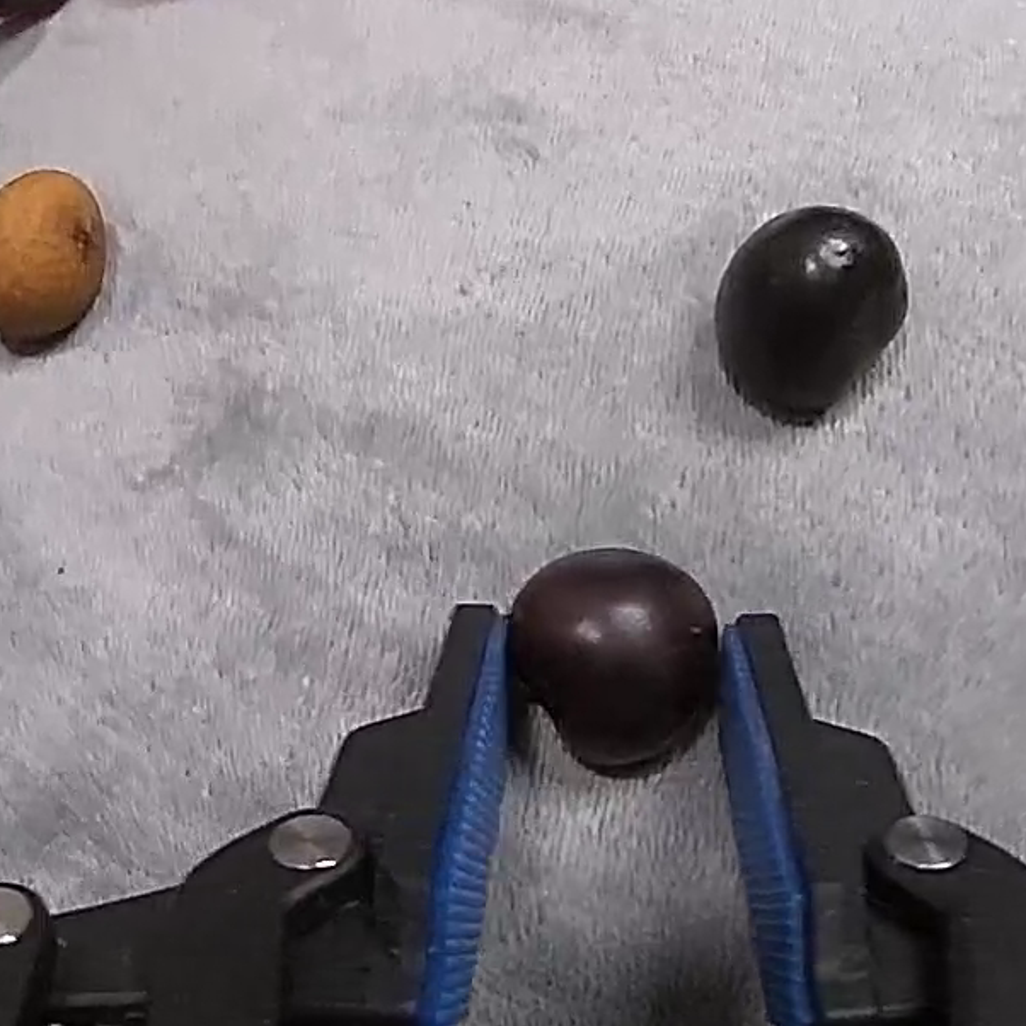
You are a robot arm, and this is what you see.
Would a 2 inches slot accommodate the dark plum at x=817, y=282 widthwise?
yes

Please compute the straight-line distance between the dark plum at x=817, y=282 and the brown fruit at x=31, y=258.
4.6 inches

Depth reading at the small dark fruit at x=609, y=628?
4.4 inches

